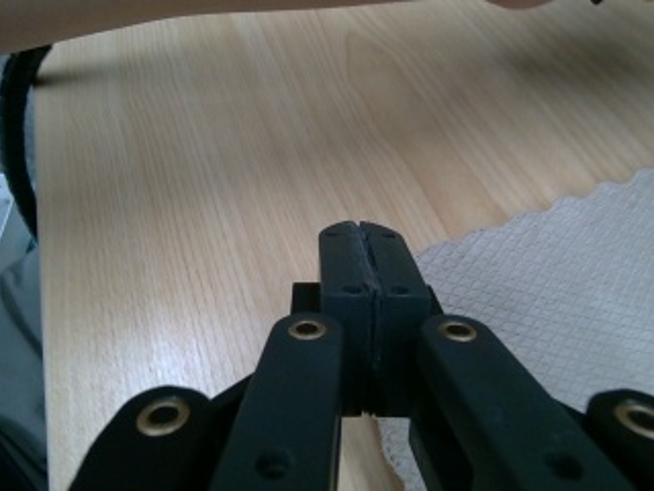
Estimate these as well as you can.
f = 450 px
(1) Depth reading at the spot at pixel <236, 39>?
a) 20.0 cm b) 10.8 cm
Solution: a)
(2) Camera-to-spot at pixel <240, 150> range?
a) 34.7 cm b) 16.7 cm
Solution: b)
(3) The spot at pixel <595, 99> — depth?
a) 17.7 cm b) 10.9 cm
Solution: a)
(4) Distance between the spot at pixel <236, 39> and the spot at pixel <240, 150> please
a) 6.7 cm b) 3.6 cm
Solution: a)
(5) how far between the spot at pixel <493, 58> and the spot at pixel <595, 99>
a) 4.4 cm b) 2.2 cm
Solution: a)
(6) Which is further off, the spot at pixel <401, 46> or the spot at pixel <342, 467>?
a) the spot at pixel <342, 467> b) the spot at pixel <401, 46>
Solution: b)
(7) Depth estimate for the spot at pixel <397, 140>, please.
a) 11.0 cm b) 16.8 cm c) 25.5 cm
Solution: b)
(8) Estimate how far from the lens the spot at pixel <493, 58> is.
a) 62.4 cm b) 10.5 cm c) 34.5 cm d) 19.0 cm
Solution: d)
